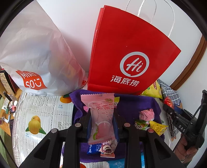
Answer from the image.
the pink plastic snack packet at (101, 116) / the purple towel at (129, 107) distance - 21.8 cm.
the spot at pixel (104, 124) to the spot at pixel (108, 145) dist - 10.8 cm.
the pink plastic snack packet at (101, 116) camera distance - 9.9 cm.
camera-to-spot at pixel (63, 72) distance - 17.5 cm.
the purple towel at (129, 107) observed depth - 28.6 cm.
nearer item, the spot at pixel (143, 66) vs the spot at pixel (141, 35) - The spot at pixel (141, 35).
